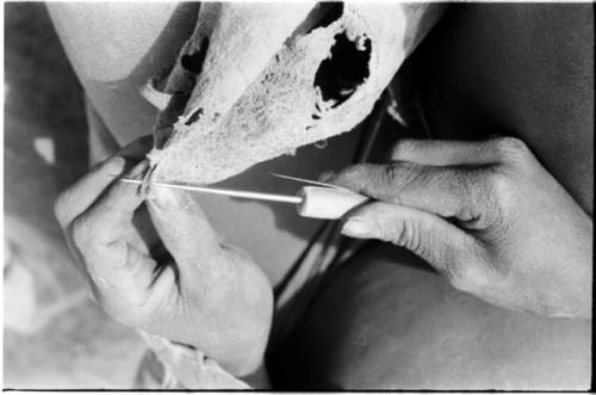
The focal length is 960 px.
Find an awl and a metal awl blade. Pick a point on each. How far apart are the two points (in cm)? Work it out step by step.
Awl: pixel (303, 201), depth ≈ 39.8 cm
Metal awl blade: pixel (224, 192), depth ≈ 39.6 cm
Offset in the image plane ≈ 3.3 cm
Depth offset = 39.8 − 39.6 = 0.2 cm
Straight-line distance = √(offset in the image plane² + depth offset²) = √(3.3² + 0.2²) = 3.3 cm
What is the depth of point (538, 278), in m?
0.435
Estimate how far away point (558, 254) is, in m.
0.431
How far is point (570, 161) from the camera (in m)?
0.420
